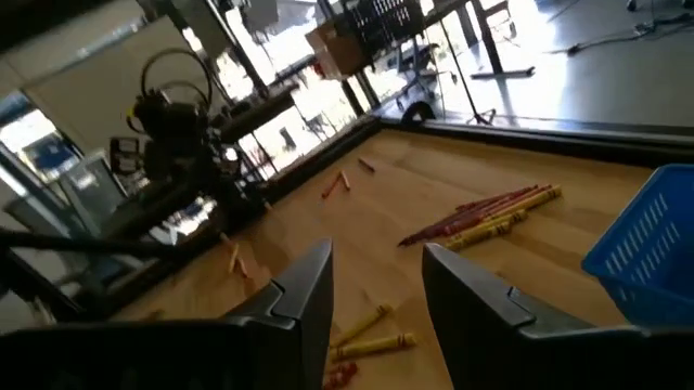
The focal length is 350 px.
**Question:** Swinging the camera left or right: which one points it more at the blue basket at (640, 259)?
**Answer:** Right

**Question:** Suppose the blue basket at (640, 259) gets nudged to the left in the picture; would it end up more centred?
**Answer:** Yes

